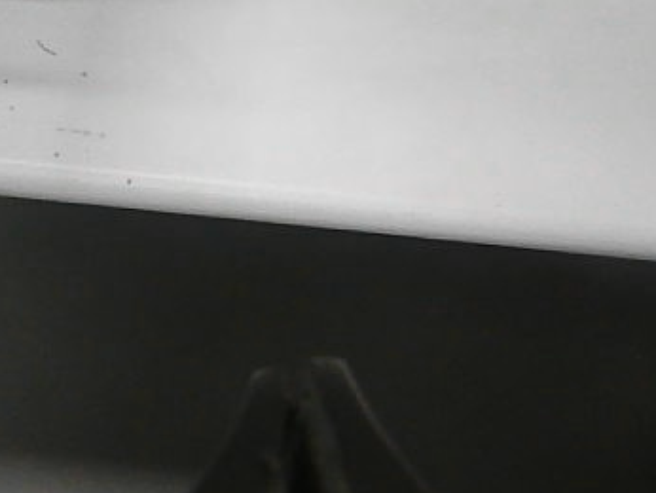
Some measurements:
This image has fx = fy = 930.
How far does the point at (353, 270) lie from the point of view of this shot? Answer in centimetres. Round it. Maybe 113 centimetres.
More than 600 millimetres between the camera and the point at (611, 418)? Yes.
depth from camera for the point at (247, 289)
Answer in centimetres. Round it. It's about 112 centimetres away.
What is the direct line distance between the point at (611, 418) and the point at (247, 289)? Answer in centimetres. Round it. Around 44 centimetres.
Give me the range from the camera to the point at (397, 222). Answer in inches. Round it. 15 inches.
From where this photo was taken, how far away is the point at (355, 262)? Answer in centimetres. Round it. Depth: 113 centimetres.
